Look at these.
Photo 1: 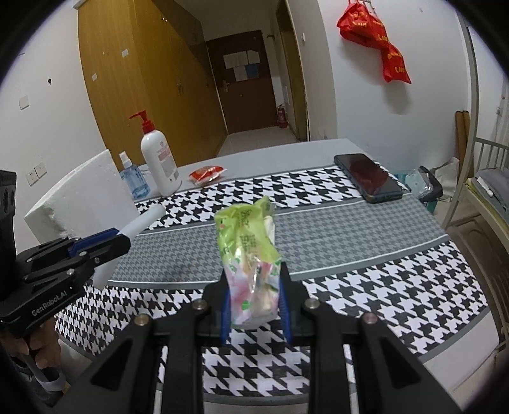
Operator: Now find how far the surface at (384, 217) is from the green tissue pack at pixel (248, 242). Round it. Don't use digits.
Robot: Twenty-three centimetres.
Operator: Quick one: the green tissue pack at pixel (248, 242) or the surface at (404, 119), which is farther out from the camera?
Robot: The surface at (404, 119).
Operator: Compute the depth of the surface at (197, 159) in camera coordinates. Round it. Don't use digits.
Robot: Two hundred two centimetres.
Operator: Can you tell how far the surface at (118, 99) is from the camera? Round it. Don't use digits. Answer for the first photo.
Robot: One hundred three centimetres.
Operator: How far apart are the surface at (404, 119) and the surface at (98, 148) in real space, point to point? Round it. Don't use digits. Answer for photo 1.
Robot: Two hundred forty-seven centimetres.
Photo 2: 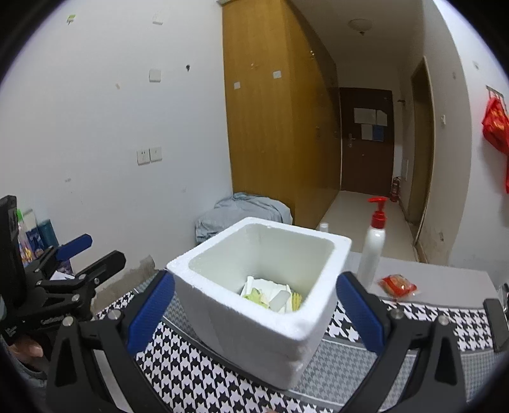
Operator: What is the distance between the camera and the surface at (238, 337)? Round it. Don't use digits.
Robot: Seventeen centimetres.
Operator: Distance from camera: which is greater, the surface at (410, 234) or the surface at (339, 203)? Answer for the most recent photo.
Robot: The surface at (339, 203).
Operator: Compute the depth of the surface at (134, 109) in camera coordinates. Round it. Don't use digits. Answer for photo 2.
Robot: Eighty-eight centimetres.
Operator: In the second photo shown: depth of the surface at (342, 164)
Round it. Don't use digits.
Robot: Three hundred forty-seven centimetres.
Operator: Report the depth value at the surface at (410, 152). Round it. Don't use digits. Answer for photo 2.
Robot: Two hundred eight centimetres.
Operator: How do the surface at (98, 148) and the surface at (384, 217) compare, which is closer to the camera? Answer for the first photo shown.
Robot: The surface at (384, 217).
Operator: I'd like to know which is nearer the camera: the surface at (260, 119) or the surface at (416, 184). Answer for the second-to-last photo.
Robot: The surface at (416, 184).
